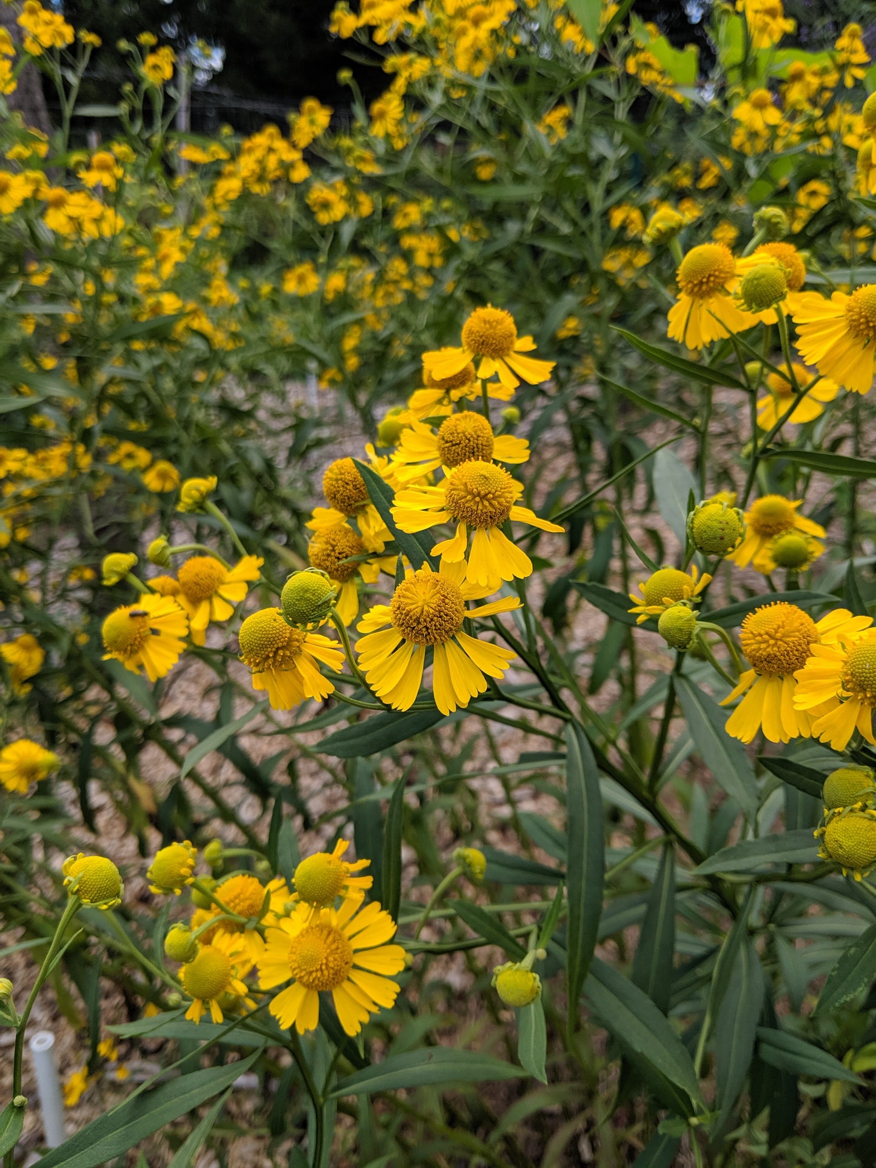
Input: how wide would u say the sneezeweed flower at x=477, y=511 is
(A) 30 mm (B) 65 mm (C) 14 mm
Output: A
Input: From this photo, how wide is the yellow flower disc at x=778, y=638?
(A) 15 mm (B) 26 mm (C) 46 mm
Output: A
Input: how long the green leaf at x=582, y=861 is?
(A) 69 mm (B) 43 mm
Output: A
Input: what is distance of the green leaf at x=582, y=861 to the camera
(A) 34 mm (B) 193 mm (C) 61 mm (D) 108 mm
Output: B
